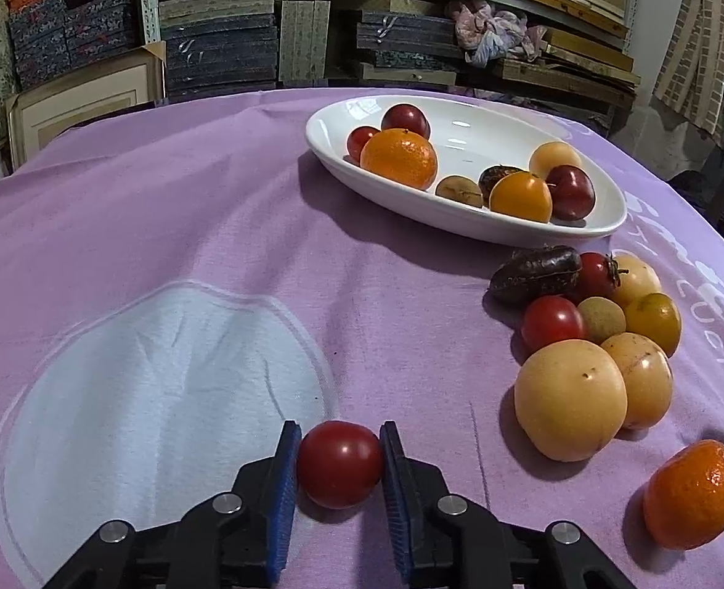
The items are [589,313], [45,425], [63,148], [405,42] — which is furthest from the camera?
[405,42]

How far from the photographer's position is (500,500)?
0.115 meters

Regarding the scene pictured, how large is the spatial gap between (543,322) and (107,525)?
16.8 cm

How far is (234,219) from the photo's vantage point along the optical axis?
228 mm

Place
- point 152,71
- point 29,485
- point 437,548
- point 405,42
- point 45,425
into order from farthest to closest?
point 405,42, point 152,71, point 45,425, point 29,485, point 437,548

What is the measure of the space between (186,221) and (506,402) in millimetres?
213

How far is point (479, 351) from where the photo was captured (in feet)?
0.542

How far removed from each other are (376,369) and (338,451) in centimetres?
5.7

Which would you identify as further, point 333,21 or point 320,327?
point 333,21

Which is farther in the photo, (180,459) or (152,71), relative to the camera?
(152,71)

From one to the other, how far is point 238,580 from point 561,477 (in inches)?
4.85

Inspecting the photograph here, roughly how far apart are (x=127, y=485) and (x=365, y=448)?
0.296 ft

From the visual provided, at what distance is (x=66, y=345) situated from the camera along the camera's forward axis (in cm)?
14.7

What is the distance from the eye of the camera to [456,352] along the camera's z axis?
16.4 centimetres

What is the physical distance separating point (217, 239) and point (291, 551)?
0.567 feet

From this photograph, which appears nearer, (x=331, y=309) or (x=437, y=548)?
(x=437, y=548)

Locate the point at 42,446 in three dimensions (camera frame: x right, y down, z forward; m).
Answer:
(-0.136, 0.061, 0.108)

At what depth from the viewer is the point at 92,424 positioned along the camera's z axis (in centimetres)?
12.1

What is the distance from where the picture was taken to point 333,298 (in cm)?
18.2

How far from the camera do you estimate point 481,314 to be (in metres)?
0.182

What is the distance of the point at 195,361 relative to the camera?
149mm

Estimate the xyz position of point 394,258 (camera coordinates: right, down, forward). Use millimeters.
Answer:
(18, -20, 209)

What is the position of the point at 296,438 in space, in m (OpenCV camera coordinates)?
(-0.020, 0.043, 0.107)
